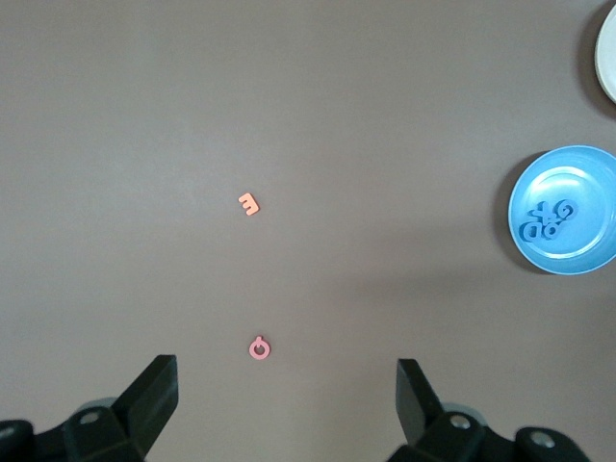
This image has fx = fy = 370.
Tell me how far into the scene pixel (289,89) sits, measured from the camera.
The camera is 22.8 inches from pixel (289,89).
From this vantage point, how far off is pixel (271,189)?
23.4 inches.
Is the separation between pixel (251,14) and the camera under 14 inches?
Nope
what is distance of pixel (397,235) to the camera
I'd estimate 23.6 inches.
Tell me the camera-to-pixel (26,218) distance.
Roughly 23.7 inches from the viewpoint.
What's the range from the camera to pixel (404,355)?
24.4 inches.
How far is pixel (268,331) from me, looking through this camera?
I'd say 24.3 inches.
